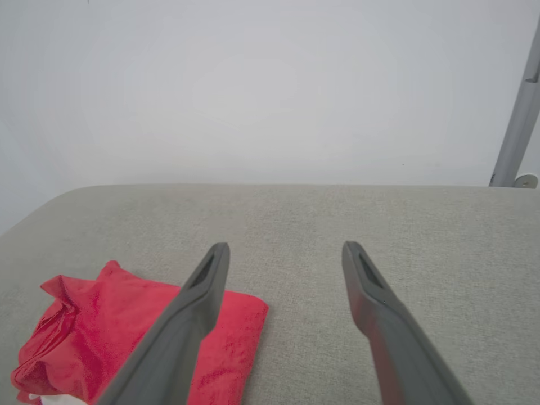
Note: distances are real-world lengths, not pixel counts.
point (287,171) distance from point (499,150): 415 mm
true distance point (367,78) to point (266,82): 187 mm
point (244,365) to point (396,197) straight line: 304 mm
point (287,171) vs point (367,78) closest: point (367,78)
